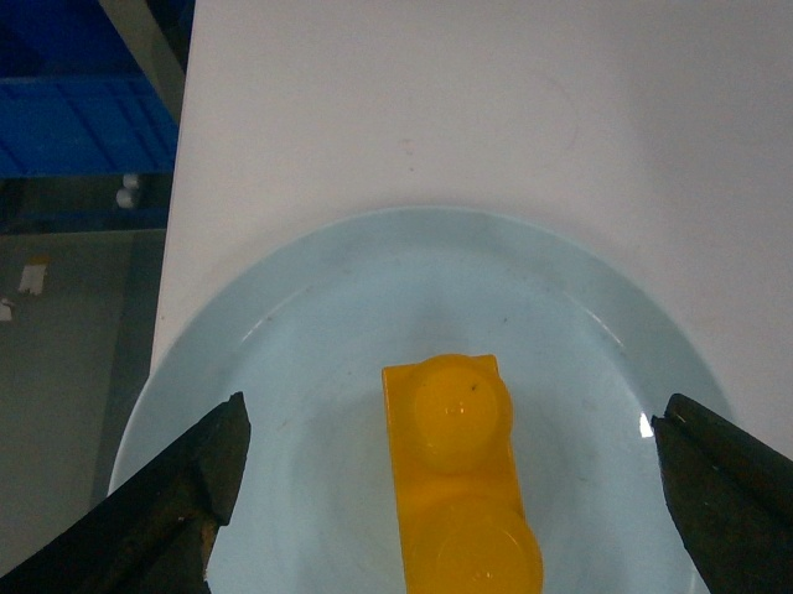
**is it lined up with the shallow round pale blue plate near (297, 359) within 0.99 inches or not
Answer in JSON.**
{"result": false}

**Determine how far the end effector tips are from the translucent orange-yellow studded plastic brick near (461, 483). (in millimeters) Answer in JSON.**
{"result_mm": 18}

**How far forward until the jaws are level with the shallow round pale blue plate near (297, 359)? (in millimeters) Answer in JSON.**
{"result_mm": 61}

